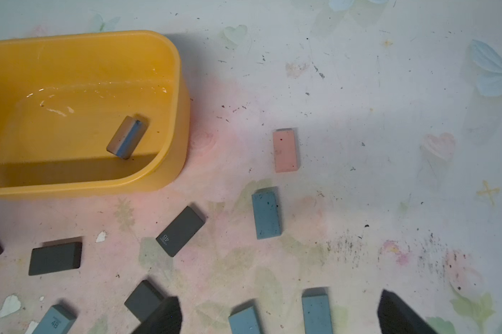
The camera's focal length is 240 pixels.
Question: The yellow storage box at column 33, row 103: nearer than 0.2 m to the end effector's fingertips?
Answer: No

